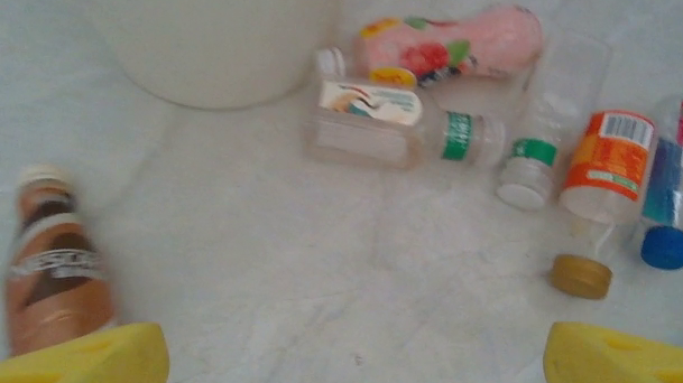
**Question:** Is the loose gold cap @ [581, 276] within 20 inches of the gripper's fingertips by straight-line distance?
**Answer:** Yes

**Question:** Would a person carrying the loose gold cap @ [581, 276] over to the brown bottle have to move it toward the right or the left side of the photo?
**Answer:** Left

